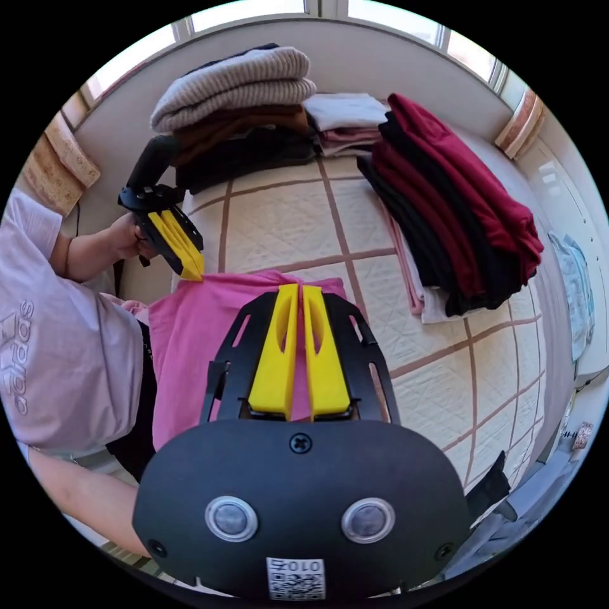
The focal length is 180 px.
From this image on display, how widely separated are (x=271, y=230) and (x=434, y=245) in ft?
0.80

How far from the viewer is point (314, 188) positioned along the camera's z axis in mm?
295

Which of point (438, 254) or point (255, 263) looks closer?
point (438, 254)

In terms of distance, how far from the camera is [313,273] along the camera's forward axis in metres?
0.26

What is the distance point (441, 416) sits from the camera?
212 mm

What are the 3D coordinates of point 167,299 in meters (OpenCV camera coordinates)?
(-0.193, -0.015, 0.206)

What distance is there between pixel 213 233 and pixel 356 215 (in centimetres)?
25.9

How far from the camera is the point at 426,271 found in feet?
0.68

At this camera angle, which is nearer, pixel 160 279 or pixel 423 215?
pixel 423 215

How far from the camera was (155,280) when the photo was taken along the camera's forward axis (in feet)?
3.02

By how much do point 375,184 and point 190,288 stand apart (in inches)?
13.51

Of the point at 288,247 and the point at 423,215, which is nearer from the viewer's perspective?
the point at 423,215

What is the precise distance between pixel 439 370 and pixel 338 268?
0.769ft

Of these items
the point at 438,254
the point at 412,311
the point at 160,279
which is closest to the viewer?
the point at 438,254

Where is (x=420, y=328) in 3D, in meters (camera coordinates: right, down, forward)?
(0.181, 0.028, 0.242)

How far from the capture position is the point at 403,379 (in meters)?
0.23

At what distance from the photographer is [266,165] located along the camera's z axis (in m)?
0.29

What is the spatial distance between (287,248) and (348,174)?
9.12 inches

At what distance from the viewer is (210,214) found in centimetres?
28.9

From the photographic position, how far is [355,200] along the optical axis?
290 millimetres

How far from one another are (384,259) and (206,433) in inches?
11.84

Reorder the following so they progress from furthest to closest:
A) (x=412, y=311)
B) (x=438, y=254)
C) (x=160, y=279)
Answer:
(x=160, y=279), (x=412, y=311), (x=438, y=254)

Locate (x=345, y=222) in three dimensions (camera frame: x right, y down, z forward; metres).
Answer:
(0.070, -0.150, 0.278)
